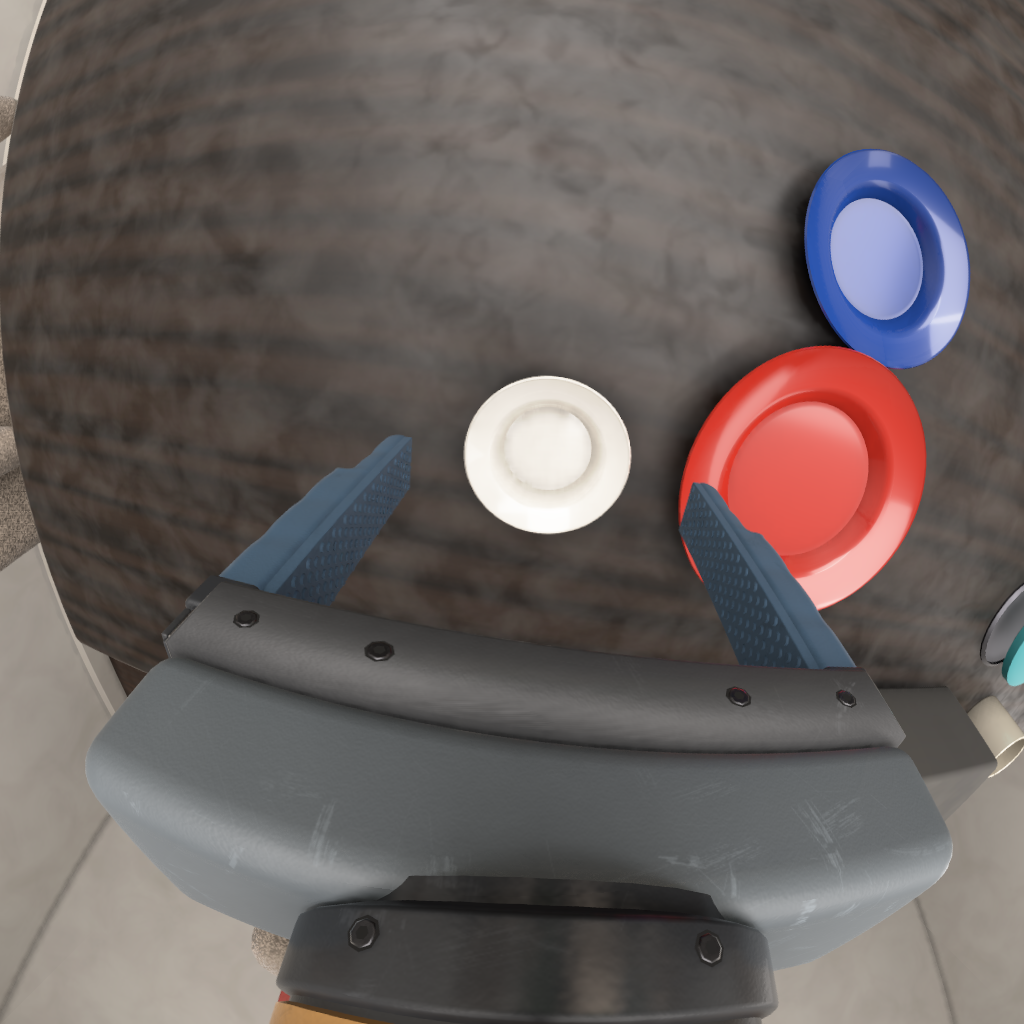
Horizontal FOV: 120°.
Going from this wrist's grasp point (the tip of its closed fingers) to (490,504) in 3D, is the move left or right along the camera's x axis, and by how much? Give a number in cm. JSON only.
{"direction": "left", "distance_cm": 3.0}

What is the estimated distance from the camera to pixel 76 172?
0.746 ft

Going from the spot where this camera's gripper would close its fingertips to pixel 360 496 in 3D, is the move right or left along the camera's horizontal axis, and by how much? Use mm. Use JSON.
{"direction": "left", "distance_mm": 63}

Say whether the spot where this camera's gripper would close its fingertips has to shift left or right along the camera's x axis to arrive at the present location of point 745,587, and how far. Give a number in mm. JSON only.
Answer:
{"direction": "right", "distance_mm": 54}

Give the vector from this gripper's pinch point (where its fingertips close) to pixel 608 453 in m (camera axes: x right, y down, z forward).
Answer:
(0.042, -0.023, 0.082)

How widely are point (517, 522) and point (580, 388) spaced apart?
0.306 feet

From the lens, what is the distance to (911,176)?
0.598 feet

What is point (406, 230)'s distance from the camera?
25.8cm

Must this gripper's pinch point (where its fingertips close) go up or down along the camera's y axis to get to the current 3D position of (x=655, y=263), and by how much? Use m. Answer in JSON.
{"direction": "up", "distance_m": 0.135}

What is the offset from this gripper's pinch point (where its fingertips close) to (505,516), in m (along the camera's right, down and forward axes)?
(-0.020, 0.015, 0.101)

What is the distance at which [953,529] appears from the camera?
0.305 metres

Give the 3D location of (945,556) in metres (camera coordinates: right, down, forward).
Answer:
(0.388, 0.040, 0.316)

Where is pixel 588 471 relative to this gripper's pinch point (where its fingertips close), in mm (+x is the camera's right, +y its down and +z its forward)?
(32, -14, 99)

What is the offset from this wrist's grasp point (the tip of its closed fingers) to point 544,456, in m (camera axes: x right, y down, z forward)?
(0.004, -0.023, 0.101)

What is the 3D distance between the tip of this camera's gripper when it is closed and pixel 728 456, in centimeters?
14.0

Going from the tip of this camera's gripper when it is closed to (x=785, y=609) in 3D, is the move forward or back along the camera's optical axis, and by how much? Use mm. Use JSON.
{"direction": "back", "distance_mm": 91}

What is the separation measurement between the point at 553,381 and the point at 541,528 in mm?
94

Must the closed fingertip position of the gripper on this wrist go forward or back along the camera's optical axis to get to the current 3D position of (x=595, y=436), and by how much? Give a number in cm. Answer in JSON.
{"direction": "forward", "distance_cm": 8.4}

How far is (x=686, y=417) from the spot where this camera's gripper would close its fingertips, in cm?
13.7

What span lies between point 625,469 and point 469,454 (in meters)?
0.094
